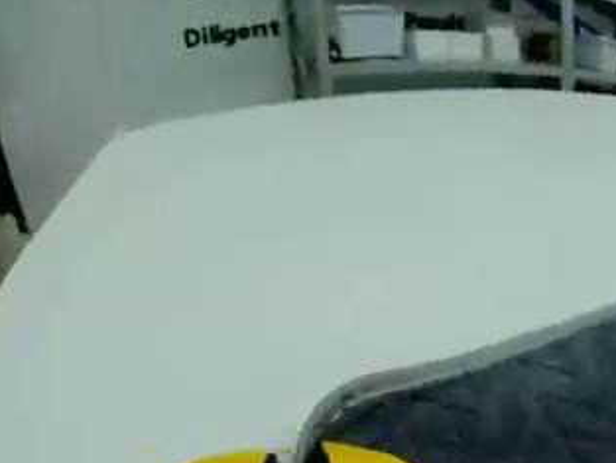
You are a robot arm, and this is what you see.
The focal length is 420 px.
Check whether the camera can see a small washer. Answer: No.
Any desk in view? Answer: Yes.
